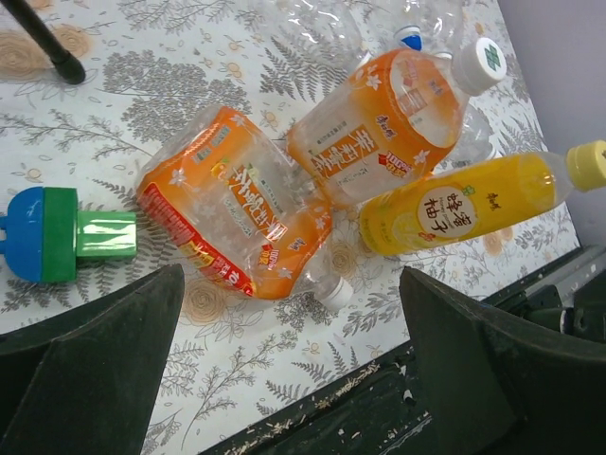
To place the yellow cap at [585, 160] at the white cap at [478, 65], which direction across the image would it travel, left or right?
Left
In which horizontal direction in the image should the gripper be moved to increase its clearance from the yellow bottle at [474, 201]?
Left
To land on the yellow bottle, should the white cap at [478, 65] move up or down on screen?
Down
